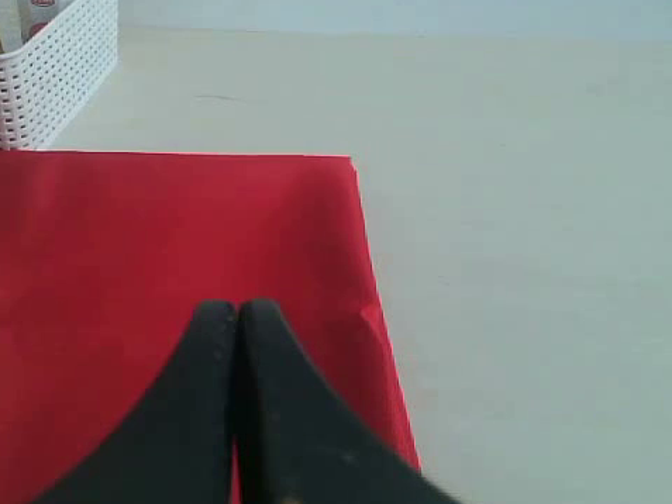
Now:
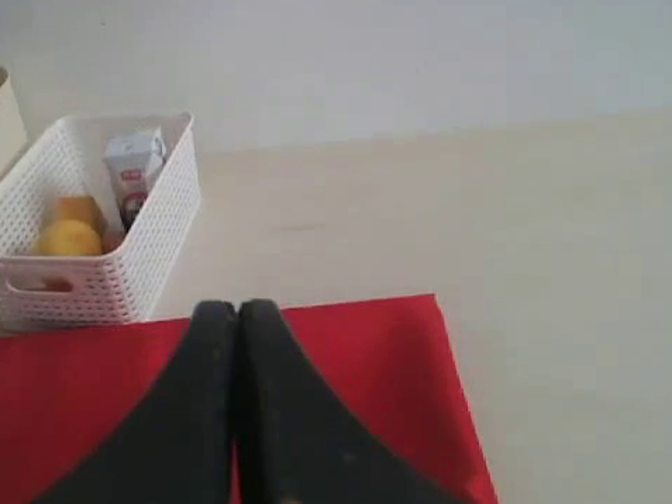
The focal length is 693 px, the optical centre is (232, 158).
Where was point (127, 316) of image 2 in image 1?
[14, 142]
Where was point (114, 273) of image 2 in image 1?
[6, 83]
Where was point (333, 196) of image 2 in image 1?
[260, 74]
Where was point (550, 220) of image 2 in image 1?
[477, 117]
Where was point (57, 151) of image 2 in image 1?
out of view
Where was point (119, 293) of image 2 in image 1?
[8, 111]
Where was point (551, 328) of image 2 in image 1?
[466, 205]
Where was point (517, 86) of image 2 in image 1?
out of view
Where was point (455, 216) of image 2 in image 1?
[383, 104]
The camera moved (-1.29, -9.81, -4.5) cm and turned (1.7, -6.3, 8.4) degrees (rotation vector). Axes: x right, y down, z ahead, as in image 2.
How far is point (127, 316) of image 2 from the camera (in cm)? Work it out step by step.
Match in image 1: (14, 142)
Lens distortion: small
Without the rotation = (14, 142) rotated by (-1.7, 6.3, -8.4) degrees = (96, 188)
Shift in y = 188 − 316 = -128 px
Pixels from centre = 188 − 158 = 30 px
Depth = (focal length × move down − pixels from centre × move ahead) ÷ shift = (693 × (-9.81) − 30 × (-4.5)) ÷ (-128) = (-6798.33 − (-135)) ÷ (-128) = -6663.33 ÷ (-128) = 52.1 cm
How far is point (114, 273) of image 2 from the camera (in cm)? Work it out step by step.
Match in image 1: (6, 83)
Lens distortion: small
Without the rotation = (6, 83) rotated by (-1.7, 6.3, -8.4) degrees = (81, 133)
Shift in y = 133 − 273 = -140 px
Pixels from centre = 133 − 158 = -25 px
Depth = (focal length × move down − pixels from centre × move ahead) ÷ shift = (693 × (-9.81) − (-25) × (-4.5)) ÷ (-140) = (-6798.33 − 112.5) ÷ (-140) = -6910.83 ÷ (-140) = 49.4 cm
